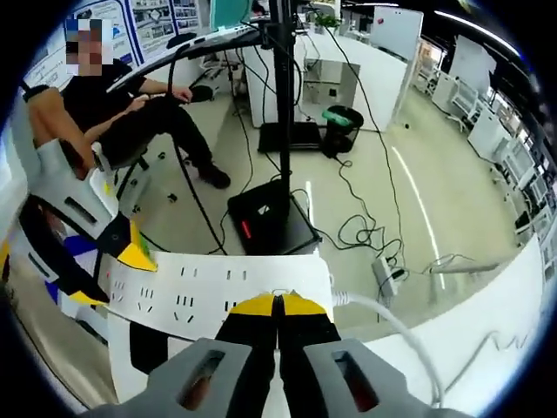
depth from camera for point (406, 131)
Looks like 146.6 centimetres.
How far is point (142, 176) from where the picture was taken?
124.4 centimetres, roughly.
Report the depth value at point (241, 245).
Around 93.7 centimetres.
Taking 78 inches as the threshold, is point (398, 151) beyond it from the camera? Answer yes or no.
No
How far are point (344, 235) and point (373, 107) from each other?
About 112.7 centimetres.
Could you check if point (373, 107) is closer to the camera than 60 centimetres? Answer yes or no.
No
